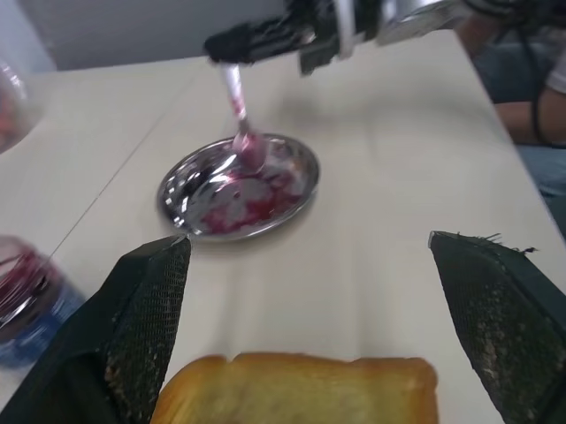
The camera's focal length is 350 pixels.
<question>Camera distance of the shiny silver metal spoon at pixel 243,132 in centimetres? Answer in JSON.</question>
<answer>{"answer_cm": 32.3}</answer>
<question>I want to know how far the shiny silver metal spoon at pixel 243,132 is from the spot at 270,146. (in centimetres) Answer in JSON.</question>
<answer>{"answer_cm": 2.7}</answer>
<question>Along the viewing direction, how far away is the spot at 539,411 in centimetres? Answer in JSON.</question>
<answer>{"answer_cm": 6.2}</answer>
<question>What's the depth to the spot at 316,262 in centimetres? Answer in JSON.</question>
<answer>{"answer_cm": 24.9}</answer>
